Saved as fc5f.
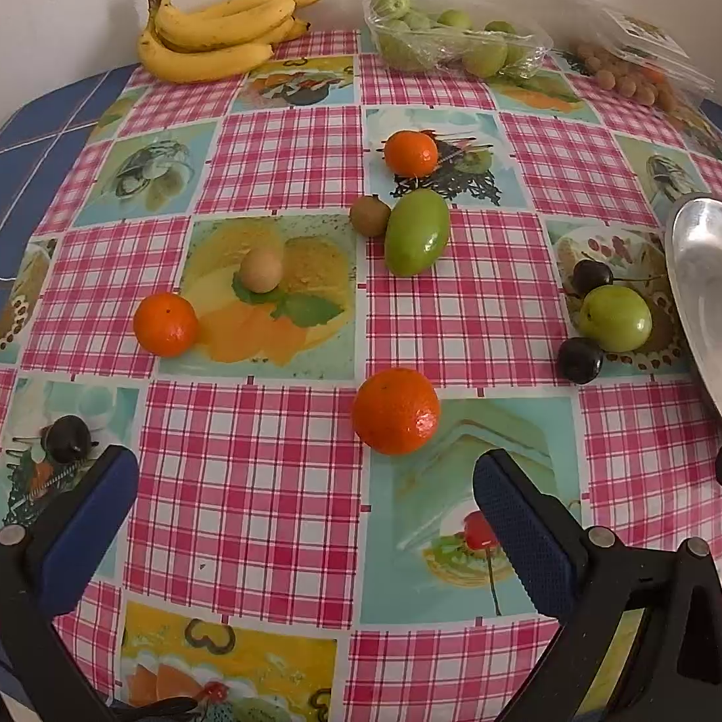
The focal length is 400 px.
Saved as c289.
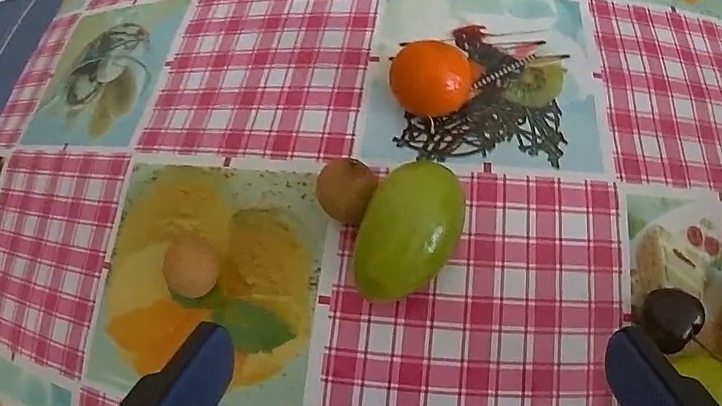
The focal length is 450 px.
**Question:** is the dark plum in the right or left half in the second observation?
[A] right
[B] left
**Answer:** A

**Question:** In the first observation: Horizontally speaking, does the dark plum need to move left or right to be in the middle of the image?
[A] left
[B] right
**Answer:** B

